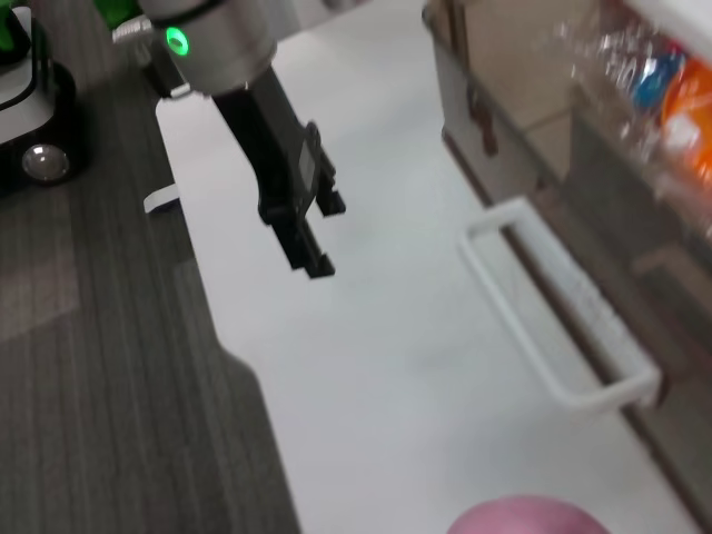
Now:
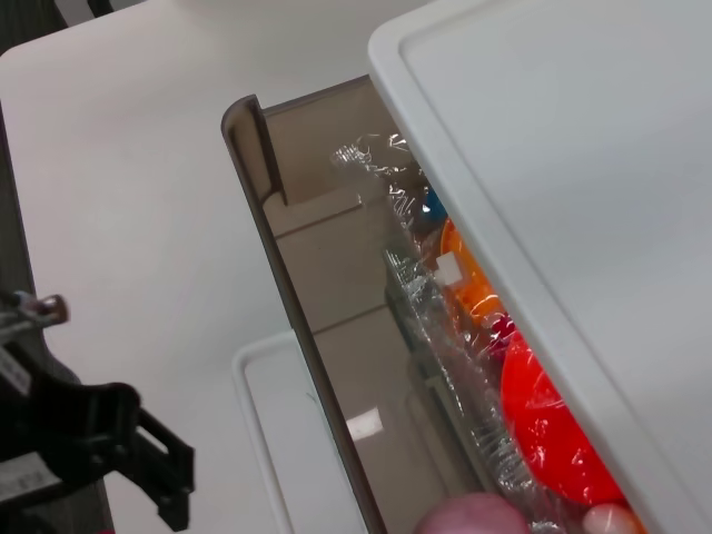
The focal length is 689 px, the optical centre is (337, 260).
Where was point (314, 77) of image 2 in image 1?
hidden
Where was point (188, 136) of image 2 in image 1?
[341, 144]
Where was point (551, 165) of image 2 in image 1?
out of view
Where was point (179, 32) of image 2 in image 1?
[325, 59]
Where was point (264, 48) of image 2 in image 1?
[407, 61]
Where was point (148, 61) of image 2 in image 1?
[298, 86]
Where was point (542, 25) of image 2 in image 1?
out of view
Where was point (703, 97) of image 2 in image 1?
out of view
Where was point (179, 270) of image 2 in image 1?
[342, 262]
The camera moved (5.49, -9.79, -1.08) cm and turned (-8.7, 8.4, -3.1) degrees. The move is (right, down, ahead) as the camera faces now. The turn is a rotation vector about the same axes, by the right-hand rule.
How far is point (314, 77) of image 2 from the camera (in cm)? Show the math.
In image 1: hidden, so can't triangulate
Depth by eye ≈ 66.6 cm
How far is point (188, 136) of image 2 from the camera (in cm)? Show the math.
In image 1: (341, 144)
Lens distortion: small
Corrected for the turn = (341, 144) rotated by (8.7, -8.4, 3.1) degrees = (247, 29)
Parallax in y = 29 − 136 = -107 px
Pixels from centre = 29 − 260 = -231 px
Depth = (focal length × move down − pixels from centre × move ahead) ÷ parallax = (689 × (-9.79) − (-231) × (-1.08)) ÷ (-107) = (-6745.31 − 249.48) ÷ (-107) = -6994.79 ÷ (-107) = 65.4 cm
